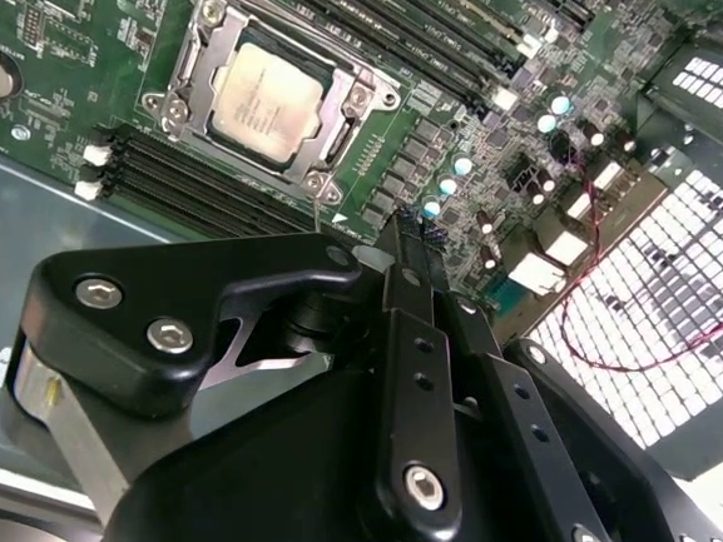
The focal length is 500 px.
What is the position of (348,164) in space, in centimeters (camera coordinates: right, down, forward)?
(-0.6, -5.2, 24.3)

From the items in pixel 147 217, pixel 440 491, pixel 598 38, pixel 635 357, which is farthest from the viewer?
pixel 147 217

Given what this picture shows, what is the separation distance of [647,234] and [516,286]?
0.075 metres

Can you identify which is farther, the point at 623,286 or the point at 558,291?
the point at 558,291

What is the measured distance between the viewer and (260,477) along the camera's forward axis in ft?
0.202

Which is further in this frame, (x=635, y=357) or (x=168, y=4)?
(x=168, y=4)

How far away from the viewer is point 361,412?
7.9cm

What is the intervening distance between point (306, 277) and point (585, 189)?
7.05 inches

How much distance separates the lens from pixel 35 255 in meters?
0.217

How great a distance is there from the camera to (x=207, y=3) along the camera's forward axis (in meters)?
0.202

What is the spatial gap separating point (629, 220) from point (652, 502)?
0.547 ft

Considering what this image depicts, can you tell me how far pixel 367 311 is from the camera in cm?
11.3

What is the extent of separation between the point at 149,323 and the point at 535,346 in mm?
88

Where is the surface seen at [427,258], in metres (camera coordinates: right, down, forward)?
(0.019, -0.004, 0.141)

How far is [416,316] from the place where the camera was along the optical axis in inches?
4.12

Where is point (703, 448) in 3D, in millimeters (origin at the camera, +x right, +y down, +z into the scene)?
(99, 52, 140)

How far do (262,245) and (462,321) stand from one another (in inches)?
1.91

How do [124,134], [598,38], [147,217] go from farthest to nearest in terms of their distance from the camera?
1. [147,217]
2. [124,134]
3. [598,38]

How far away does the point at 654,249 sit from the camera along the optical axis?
0.200 m

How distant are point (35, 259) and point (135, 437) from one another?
18.6cm

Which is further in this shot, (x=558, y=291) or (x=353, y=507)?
(x=558, y=291)

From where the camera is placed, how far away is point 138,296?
0.076 metres

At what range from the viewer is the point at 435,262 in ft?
0.461
